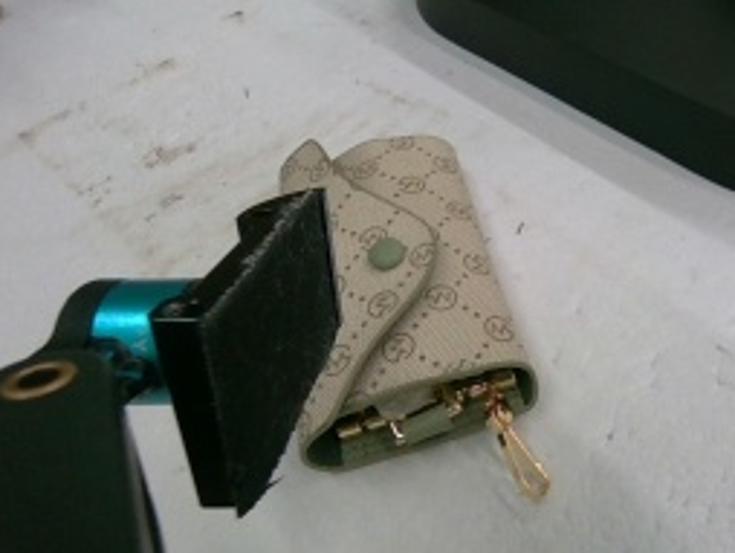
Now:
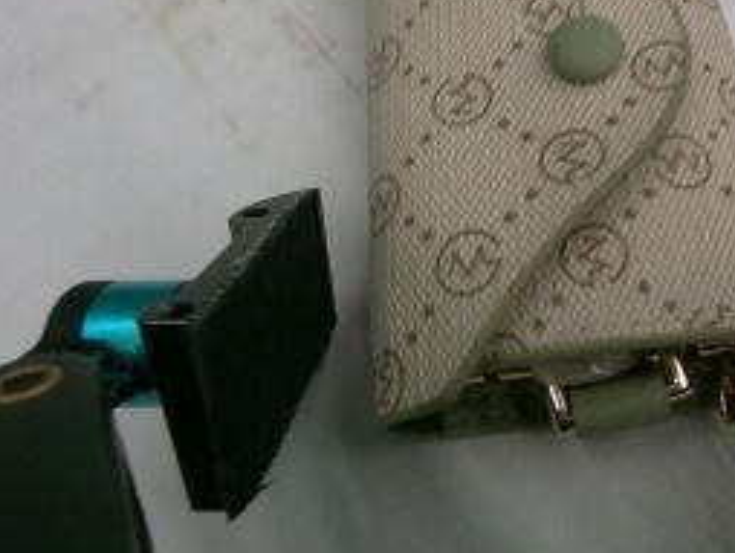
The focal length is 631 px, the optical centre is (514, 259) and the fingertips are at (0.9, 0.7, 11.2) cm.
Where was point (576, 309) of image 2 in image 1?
[391, 373]
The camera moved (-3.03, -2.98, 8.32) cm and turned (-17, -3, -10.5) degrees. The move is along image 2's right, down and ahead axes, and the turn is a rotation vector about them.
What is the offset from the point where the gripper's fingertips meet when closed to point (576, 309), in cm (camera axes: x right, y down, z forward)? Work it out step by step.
Match in image 1: (391, 373)
Lens distortion: small
With the camera's turn undone = (391, 373) rotated by (17, 3, 10.5) degrees = (424, 164)
Disparity in x = 424 - 576 = -152 px
Pixels from centre = 424 - 514 = -90 px
Depth = (focal length * move right - pixels from centre * move ahead) / disparity = (631 * (-3.03) - (-90) * 8.32) / (-152) = (-1911.93 - (-748.8)) / (-152) = -1163.13 / (-152) = 7.7 cm
Right of the camera = (x - centre x) * depth / focal length = (576 - 514) * 7.7 / 631 = 0.8 cm
Down from the camera = (y - centre y) * depth / focal length = (309 - 259) * 7.7 / 631 = 0.6 cm
From the fingertips = (right, down, depth) - fingertips = (0.8, 0.6, 7.7) - (0.9, 0.7, 11.2) = (-0.1, -0.1, -3.5) cm
Between the fingers? maybe
